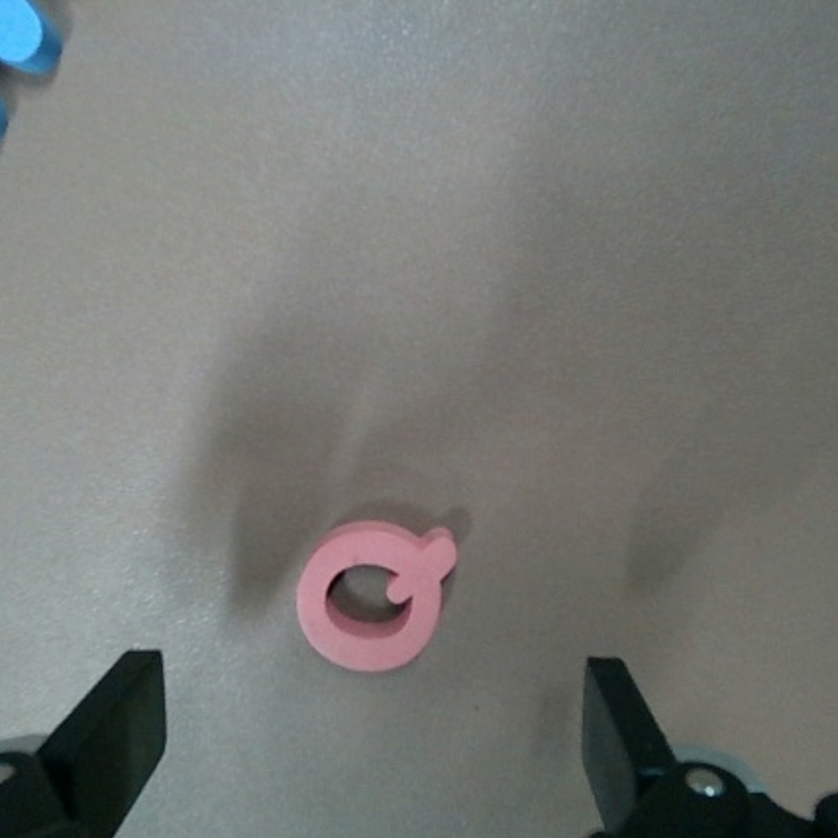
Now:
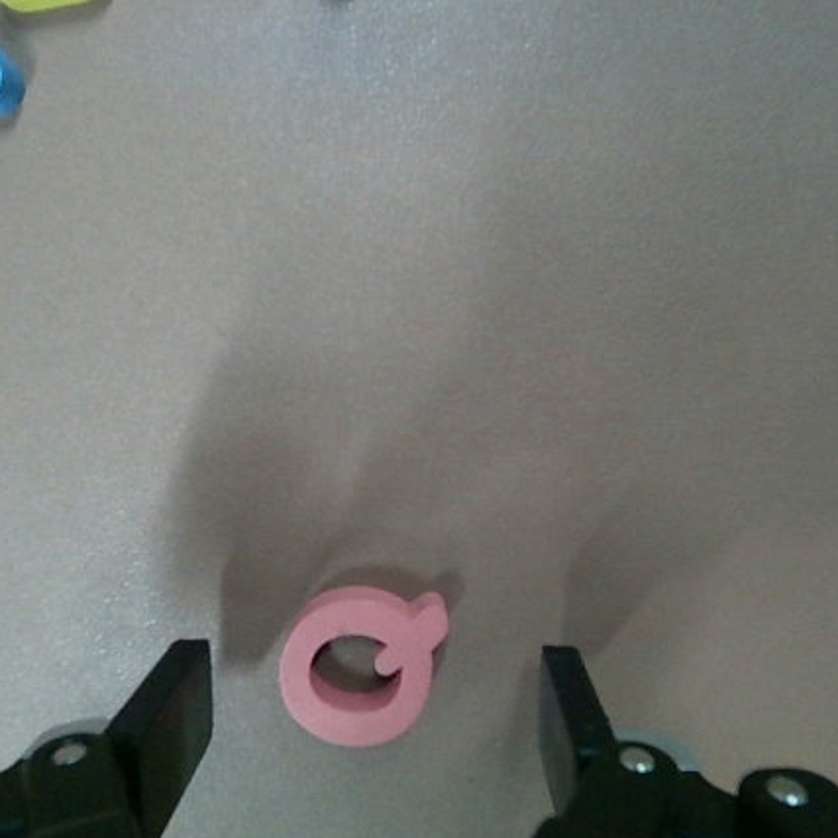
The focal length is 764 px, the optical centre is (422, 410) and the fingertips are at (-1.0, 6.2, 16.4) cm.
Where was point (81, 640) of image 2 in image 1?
[111, 570]
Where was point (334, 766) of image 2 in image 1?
[348, 690]
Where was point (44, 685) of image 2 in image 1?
[76, 613]
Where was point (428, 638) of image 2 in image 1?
[438, 569]
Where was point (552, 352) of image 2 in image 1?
[573, 326]
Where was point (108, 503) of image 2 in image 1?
[137, 440]
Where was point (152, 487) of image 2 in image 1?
[178, 425]
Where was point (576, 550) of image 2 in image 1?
[589, 511]
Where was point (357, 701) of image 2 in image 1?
[370, 628]
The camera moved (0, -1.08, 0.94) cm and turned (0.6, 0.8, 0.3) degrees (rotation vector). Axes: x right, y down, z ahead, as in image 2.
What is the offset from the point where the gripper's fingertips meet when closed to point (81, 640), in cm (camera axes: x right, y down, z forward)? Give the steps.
In image 1: (111, 570)
Lens distortion: small
Corrected for the turn = (111, 570) rotated by (-0.6, -0.8, -0.3) degrees = (99, 581)
Parallax in y = 581 - 640 = -59 px
Pixels from centre = 581 - 410 = 171 px
Depth = (focal length * move down - pixels from centre * move ahead) / parallax = (764 * (-1.08) - 171 * 0.94) / (-59) = (-825.12 - 160.74) / (-59) = -985.86 / (-59) = 16.7 cm
Right of the camera = (x - centre x) * depth / focal length = (81 - 422) * 16.7 / 764 = -7.5 cm
Down from the camera = (y - centre y) * depth / focal length = (640 - 410) * 16.7 / 764 = 5.0 cm
From the fingertips = (right, down, depth) - fingertips = (-7.5, 5.0, 16.7) - (-1.0, 6.2, 16.4) = (-6.5, -1.2, 0.3) cm
Between the fingers? no
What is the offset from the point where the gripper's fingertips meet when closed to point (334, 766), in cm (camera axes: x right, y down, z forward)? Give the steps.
In image 1: (348, 690)
Lens distortion: small
Corrected for the turn = (348, 690) rotated by (-0.6, -0.8, -0.3) degrees = (338, 700)
Parallax in y = 700 - 766 = -66 px
Pixels from centre = 700 - 410 = 290 px
Depth = (focal length * move down - pixels from centre * move ahead) / parallax = (764 * (-1.08) - 290 * 0.94) / (-66) = (-825.12 - 272.6) / (-66) = -1097.72 / (-66) = 16.6 cm
Right of the camera = (x - centre x) * depth / focal length = (334 - 422) * 16.6 / 764 = -1.9 cm
Down from the camera = (y - centre y) * depth / focal length = (766 - 410) * 16.6 / 764 = 7.7 cm
From the fingertips = (right, down, depth) - fingertips = (-1.9, 7.7, 16.6) - (-1.0, 6.2, 16.4) = (-0.9, 1.5, 0.2) cm
Between the fingers? maybe
